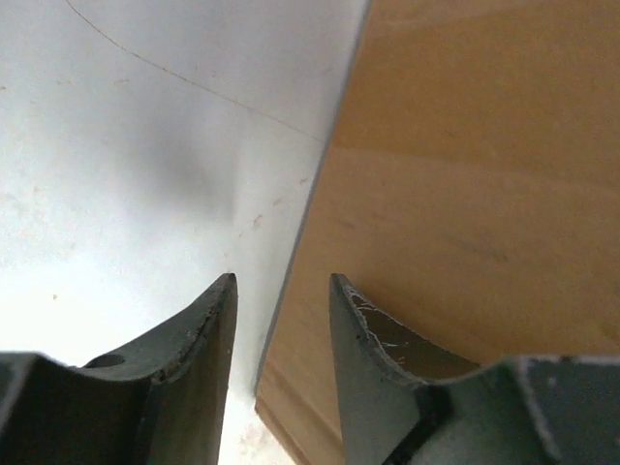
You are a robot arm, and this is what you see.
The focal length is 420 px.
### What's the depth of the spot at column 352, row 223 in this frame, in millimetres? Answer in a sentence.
From where the picture was taken, the spot at column 352, row 223 is about 160 millimetres away.

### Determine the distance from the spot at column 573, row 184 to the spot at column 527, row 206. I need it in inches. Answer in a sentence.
The spot at column 573, row 184 and the spot at column 527, row 206 sit about 0.4 inches from each other.

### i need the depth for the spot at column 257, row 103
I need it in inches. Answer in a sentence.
The distance between the lens and the spot at column 257, row 103 is 6.4 inches.

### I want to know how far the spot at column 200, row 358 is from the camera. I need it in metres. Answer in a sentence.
The camera is separated from the spot at column 200, row 358 by 0.083 metres.

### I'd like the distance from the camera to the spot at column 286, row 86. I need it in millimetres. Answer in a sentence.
In camera coordinates, the spot at column 286, row 86 has a depth of 167 millimetres.

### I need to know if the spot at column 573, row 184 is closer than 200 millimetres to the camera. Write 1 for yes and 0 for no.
1

